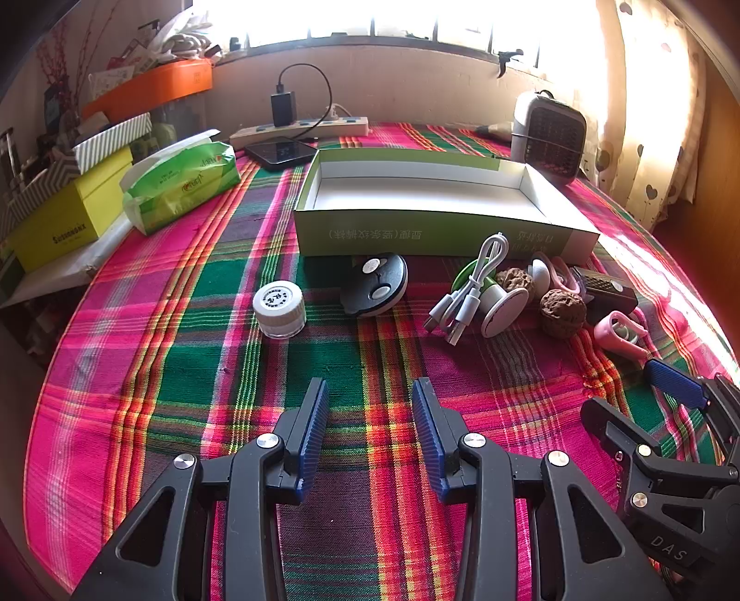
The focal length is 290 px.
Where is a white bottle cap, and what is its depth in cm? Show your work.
Position in the image: (278, 303)
Edges: (256, 317), (304, 302)
Apparent span = √((304 - 256)² + (317 - 302)²) = 50 px
Physical span ≈ 2.5 cm
Distance from the camera = focal length × physical span / apparent span = 290 × 2.5 / 50 = 14.5 cm
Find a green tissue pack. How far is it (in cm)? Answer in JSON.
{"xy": [178, 184], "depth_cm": 22.9}
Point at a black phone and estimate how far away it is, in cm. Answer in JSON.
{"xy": [281, 153], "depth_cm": 33.5}
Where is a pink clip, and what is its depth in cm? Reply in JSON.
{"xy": [607, 339], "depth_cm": 13.4}
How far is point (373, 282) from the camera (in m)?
0.150
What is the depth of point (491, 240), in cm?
13.0
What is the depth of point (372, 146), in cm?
37.1
